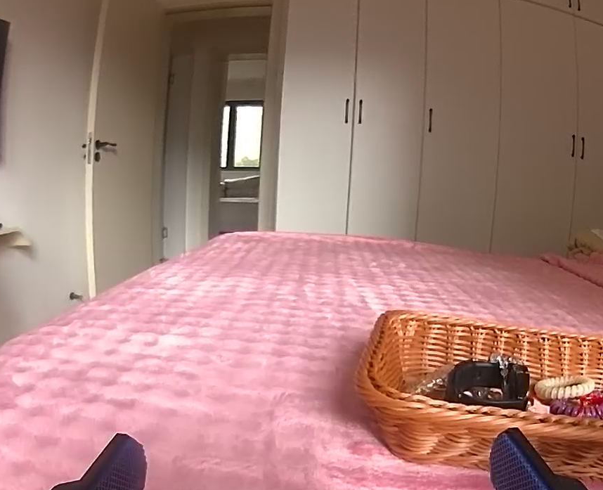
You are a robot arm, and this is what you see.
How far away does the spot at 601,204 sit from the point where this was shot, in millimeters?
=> It's about 2034 mm away.
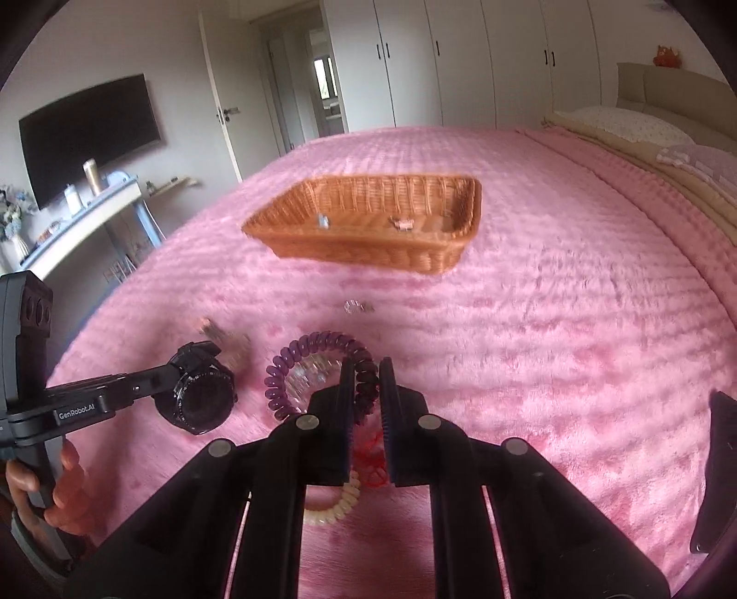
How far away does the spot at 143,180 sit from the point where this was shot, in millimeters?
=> It's about 1289 mm away.
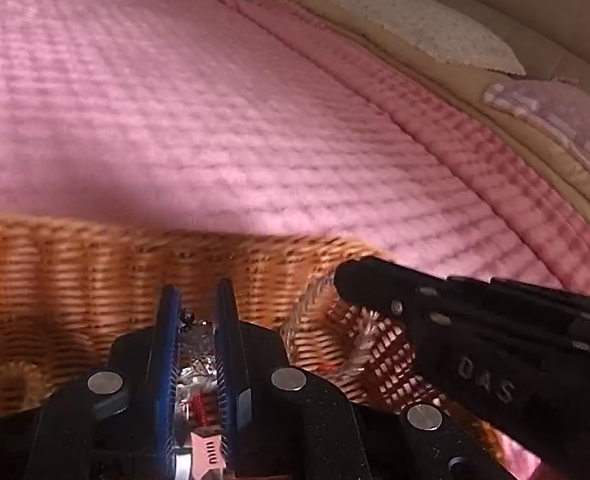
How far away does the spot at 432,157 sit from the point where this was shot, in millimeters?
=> It's about 728 mm away.
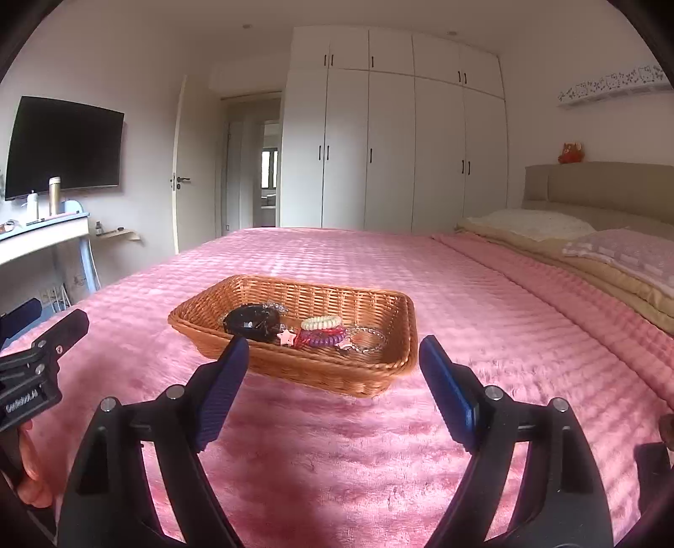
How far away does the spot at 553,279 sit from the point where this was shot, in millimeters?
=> It's about 596 mm away.
